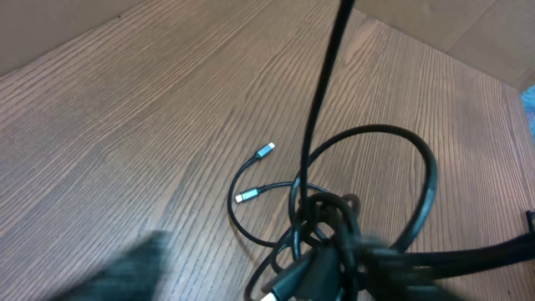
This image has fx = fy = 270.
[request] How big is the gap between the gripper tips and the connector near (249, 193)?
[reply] 23.1 centimetres
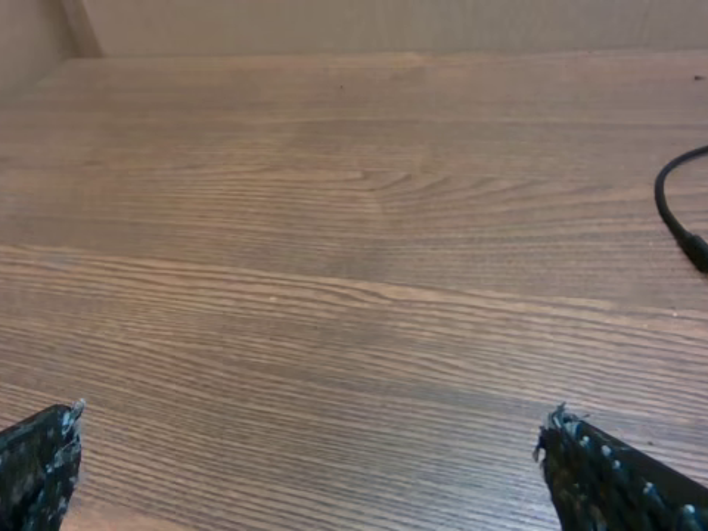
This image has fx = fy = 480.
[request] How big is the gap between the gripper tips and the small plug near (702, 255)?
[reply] 29.7 centimetres
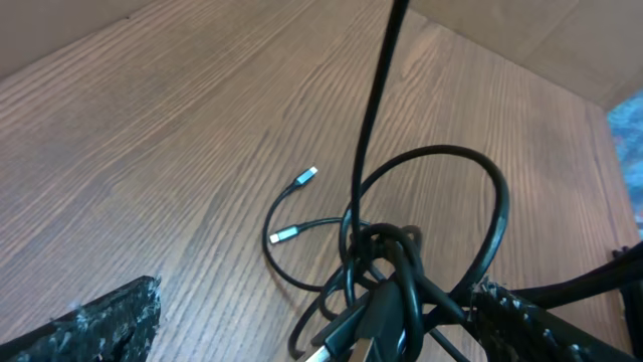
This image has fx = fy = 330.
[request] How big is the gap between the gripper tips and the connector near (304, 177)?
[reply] 27.6 centimetres
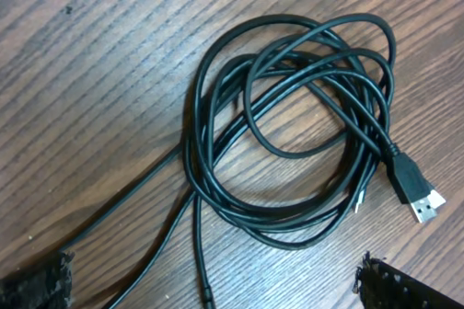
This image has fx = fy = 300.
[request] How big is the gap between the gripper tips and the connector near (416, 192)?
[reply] 13.8 centimetres
